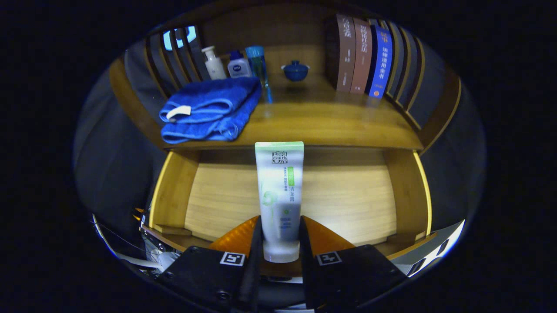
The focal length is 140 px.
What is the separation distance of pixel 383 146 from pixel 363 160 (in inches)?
4.88

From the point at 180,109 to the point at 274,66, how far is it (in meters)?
0.337

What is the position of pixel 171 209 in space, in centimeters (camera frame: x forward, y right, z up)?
(22.0, -23.6, -11.5)

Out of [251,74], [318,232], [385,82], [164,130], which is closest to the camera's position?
[318,232]

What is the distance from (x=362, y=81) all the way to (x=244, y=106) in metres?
0.275

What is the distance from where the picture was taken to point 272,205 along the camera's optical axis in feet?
0.391

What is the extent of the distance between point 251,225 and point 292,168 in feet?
0.234

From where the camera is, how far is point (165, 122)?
19.9 cm

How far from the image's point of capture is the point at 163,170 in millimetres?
213

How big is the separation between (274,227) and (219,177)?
239 mm

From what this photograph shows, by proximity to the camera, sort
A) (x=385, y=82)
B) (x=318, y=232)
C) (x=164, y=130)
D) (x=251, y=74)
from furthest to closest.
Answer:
(x=251, y=74)
(x=385, y=82)
(x=164, y=130)
(x=318, y=232)

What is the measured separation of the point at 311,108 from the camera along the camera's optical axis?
245 millimetres

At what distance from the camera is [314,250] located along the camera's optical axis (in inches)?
2.83

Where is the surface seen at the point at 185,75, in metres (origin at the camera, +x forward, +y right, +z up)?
(0.232, -0.249, 0.259)

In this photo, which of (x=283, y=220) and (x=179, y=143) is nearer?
(x=283, y=220)

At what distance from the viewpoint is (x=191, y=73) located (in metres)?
0.255

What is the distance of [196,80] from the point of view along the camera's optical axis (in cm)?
28.8

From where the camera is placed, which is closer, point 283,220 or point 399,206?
point 283,220

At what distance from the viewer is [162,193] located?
198mm

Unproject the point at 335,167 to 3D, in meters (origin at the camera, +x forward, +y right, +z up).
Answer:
(0.297, 0.118, -0.013)

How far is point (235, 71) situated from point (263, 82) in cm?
8.9

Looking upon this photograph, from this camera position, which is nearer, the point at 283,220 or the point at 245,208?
the point at 283,220

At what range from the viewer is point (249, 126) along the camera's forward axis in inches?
9.04
